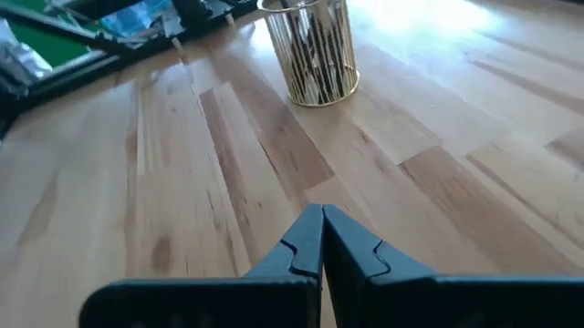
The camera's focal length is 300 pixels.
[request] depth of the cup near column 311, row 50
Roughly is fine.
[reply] 27 cm or so.
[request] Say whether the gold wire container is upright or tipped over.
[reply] Upright
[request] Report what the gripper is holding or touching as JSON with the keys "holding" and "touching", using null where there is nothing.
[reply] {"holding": null, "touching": null}
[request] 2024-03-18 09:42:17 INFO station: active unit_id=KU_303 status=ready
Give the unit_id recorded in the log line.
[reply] KU_303
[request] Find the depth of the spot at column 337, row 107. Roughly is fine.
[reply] That's 30 cm.
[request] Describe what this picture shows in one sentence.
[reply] A dark gripper points across a light wooden surface toward a gold wire container, with part of a black frame at the upper left.
